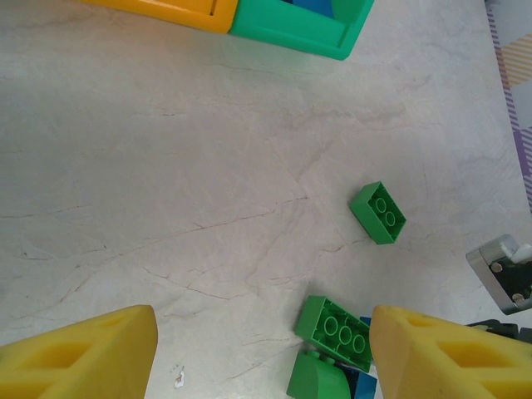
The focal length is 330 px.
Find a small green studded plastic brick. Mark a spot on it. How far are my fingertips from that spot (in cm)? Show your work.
Where the fingertips would meet: at (264, 324), depth ≈ 9.3 cm
Small green studded plastic brick: at (378, 213), depth ≈ 28.9 cm
Forward = object depth - fingertip depth = 28.9 - 9.3 = 19.6 cm
Right of the fingertips ≈ 10.3 cm
Down from the fingertips ≈ -2.4 cm
Straight-line distance = √(forward² + right² + down²) = √(19.6² + 10.3² + (-2.4)²) = 22.3 cm
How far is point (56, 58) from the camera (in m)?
0.191
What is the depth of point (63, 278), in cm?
17.2
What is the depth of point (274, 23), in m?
0.239
